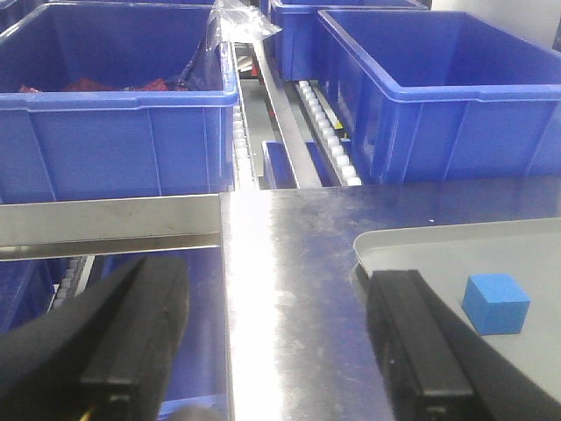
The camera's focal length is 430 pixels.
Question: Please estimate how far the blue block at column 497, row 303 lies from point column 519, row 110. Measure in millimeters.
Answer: 346 mm.

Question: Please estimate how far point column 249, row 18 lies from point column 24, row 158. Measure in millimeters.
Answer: 458 mm.

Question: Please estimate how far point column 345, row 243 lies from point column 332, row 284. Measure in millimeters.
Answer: 76 mm.

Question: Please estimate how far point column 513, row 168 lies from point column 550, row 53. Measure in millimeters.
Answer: 242 mm.

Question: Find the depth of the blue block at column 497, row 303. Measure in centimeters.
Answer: 34.4 cm.

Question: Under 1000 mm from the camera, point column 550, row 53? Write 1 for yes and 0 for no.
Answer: 1

